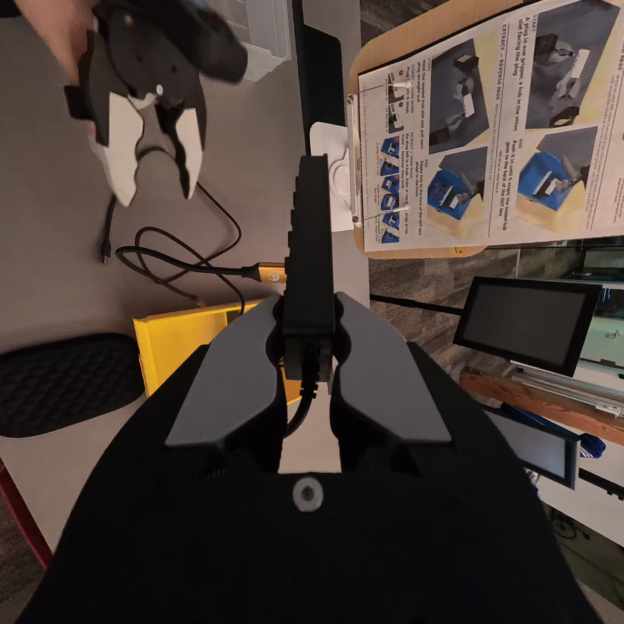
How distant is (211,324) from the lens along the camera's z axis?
0.50 meters

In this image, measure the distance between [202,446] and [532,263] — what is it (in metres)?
4.89

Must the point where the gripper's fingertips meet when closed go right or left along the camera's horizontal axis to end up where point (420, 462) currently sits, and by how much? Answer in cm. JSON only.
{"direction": "right", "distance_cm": 2.6}

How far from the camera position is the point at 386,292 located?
1.91m

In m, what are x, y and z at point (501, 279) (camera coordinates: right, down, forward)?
(0.612, -0.107, 0.847)

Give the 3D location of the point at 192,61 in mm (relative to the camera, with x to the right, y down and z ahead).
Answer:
(-82, -172, 180)

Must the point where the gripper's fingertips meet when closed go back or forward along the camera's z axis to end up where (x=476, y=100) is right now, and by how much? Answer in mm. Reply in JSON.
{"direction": "forward", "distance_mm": 221}

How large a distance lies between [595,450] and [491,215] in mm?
3100

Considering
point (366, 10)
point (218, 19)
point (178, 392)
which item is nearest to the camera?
point (178, 392)

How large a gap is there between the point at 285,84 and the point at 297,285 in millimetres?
586

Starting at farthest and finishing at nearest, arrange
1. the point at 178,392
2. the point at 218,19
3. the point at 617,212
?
the point at 617,212, the point at 218,19, the point at 178,392

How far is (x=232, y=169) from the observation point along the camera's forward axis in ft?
1.57

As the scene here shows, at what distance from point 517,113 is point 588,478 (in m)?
1.81

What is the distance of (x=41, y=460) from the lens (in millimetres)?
392

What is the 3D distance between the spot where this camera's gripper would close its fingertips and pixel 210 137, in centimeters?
45.6

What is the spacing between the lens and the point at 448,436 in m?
0.06

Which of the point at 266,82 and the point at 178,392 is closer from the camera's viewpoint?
the point at 178,392

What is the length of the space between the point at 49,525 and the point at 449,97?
891 millimetres

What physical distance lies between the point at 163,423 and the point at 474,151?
0.50 meters

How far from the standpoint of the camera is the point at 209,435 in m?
0.07

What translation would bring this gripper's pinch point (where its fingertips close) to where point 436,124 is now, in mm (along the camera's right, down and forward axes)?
(190, -278, 253)

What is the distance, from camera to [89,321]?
1.307 ft

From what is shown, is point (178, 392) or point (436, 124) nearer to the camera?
point (178, 392)

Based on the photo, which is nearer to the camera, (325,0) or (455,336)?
(325,0)

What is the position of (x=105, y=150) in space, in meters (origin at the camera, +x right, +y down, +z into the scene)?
(-0.177, -0.139, 0.225)

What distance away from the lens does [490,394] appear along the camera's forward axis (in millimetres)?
2673

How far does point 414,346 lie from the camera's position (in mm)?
94
